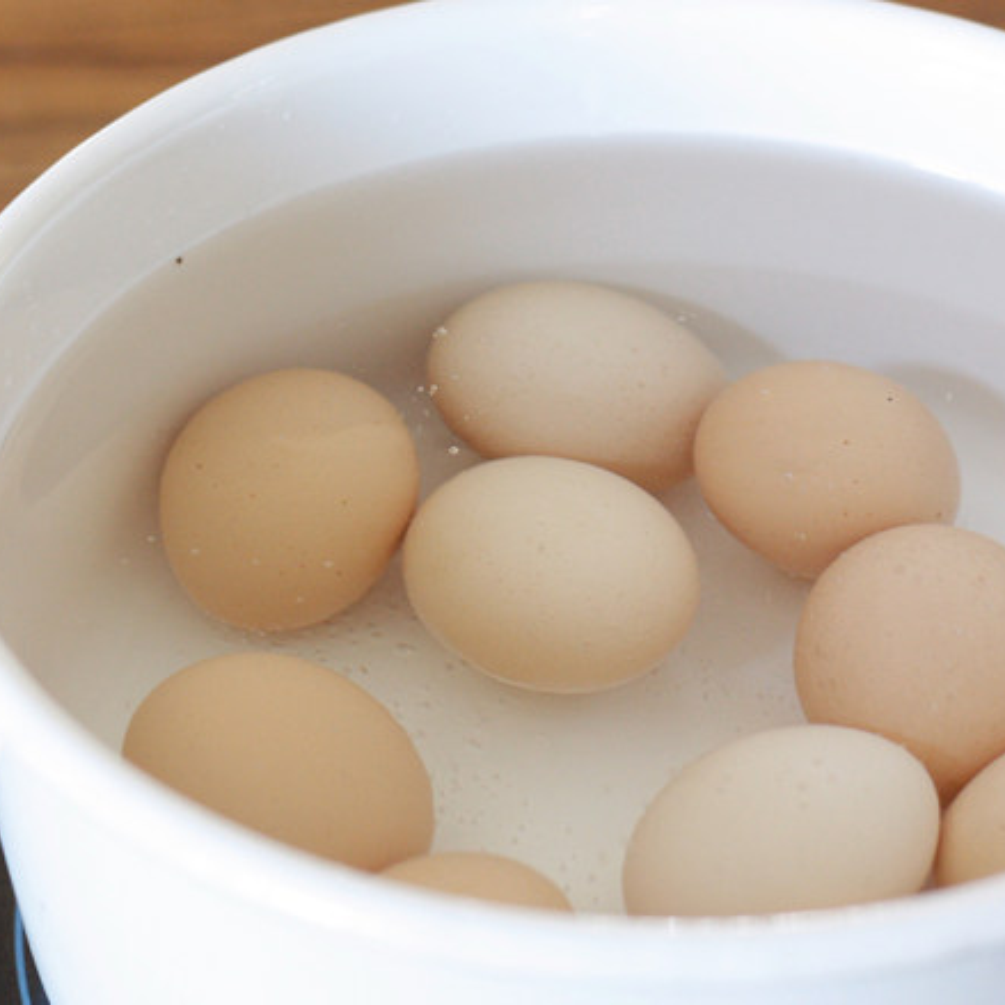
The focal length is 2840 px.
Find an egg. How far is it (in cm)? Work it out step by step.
Pixel: (784, 827)
Edges: (623, 861), (935, 797)
Apparent size = sqrt((935 - 623)^2 + (861 - 797)^2) = 318 px
True size: about 5.4 cm
Distance from the camera = focal length * true size / apparent size = 2840 * 5.4 / 318 = 48.2 cm
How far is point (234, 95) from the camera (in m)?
0.564
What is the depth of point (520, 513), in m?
0.563
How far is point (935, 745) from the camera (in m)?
0.521
